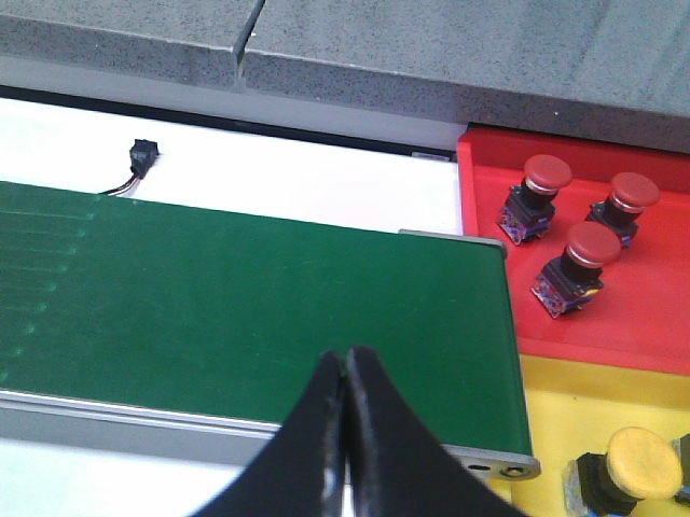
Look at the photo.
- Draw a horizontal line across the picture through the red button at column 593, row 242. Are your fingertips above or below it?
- Below.
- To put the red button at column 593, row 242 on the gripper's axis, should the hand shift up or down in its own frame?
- Down.
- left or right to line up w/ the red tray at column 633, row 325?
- Right.
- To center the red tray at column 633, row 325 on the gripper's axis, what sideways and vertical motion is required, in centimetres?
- 22.7 cm right, 13.8 cm down.
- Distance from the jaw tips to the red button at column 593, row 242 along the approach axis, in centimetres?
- 25.9 cm.
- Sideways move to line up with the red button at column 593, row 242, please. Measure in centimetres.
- 17.3 cm right.
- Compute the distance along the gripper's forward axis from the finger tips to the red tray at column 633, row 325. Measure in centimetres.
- 28.1 cm.
